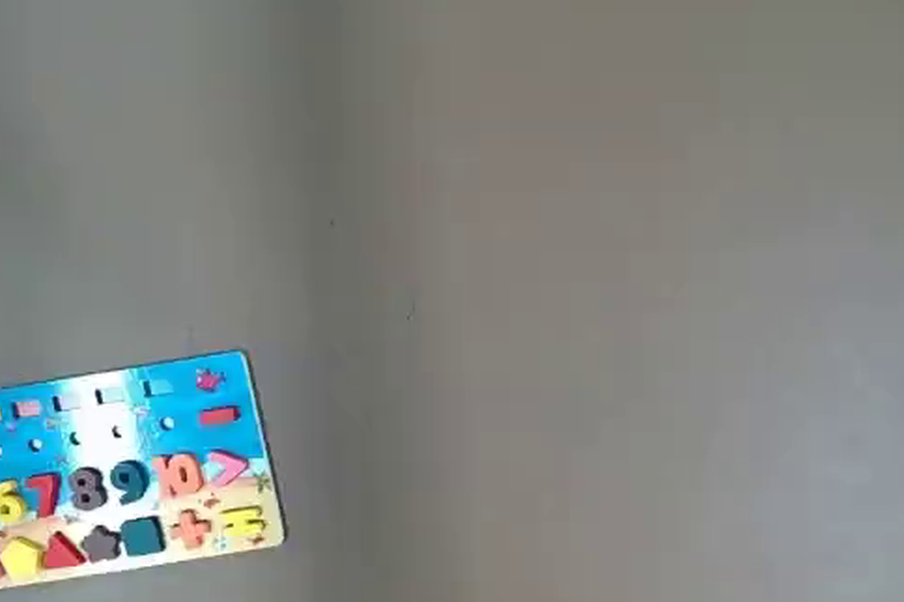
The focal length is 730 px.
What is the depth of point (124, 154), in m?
0.607
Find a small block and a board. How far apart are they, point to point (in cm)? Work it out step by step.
Small block: pixel (139, 533), depth ≈ 64.6 cm
Board: pixel (131, 468), depth ≈ 63.8 cm
Offset in the image plane ≈ 6.0 cm
Depth offset = 64.6 − 63.8 = 0.8 cm
Distance = √(offset in the image plane² + depth offset²) = √(6.0² + 0.8²) = 6.1 cm
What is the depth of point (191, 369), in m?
0.628
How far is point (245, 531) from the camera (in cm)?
64.8
